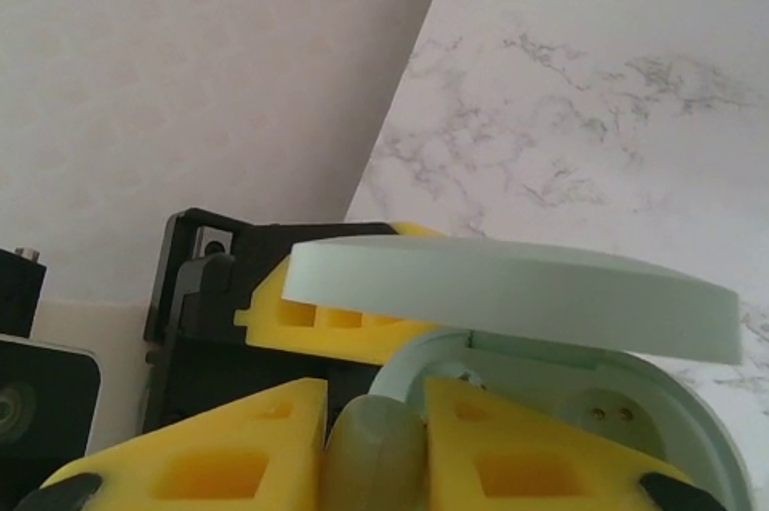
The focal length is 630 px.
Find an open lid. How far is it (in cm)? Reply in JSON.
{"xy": [512, 291], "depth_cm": 6.2}
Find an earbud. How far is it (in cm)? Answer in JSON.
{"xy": [373, 476], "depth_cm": 7.7}
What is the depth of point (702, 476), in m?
0.078
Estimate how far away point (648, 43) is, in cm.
45.1
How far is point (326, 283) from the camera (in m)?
0.076
